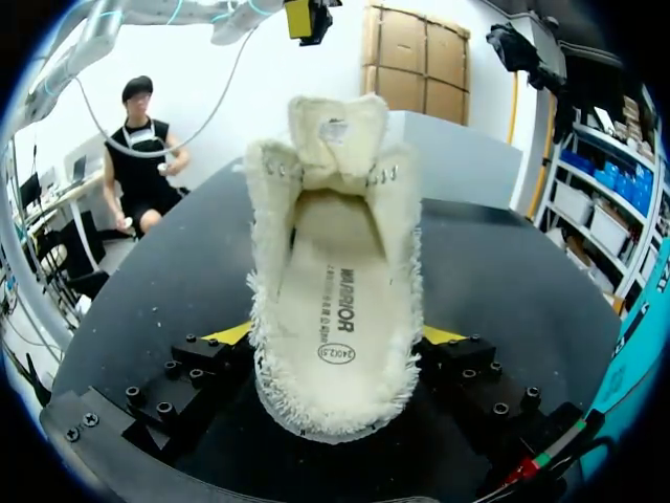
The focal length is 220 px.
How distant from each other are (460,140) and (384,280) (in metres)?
0.32

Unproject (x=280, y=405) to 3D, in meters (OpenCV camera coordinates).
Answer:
(-0.020, 0.056, 0.063)

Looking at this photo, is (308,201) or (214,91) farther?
(214,91)

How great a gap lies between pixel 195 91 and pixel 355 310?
71.29 inches

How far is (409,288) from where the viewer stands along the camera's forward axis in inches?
3.51

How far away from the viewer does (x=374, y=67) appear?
1.04 meters

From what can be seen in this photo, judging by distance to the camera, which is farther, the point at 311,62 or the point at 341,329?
the point at 311,62

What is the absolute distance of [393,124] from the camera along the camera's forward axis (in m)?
0.33

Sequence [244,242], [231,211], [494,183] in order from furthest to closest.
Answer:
1. [494,183]
2. [231,211]
3. [244,242]

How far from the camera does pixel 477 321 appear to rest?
0.446 ft

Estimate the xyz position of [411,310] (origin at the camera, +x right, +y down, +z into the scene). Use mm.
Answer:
(31, 25, 85)

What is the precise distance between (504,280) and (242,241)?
0.27 metres

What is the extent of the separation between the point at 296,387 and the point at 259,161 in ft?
0.35

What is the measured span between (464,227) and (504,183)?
0.21 meters

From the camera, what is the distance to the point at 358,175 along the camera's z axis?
16.4 centimetres

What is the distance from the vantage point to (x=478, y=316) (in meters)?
0.14

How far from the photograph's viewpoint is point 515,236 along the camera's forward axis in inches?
10.64

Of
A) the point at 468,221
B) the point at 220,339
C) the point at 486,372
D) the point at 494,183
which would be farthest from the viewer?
the point at 494,183

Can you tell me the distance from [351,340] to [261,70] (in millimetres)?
1626

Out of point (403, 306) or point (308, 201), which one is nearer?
point (403, 306)

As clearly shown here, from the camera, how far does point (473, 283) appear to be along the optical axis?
0.567 feet

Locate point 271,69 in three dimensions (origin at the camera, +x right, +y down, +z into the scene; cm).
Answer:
(-41.5, -117.6, 106.4)

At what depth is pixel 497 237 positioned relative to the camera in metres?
0.26
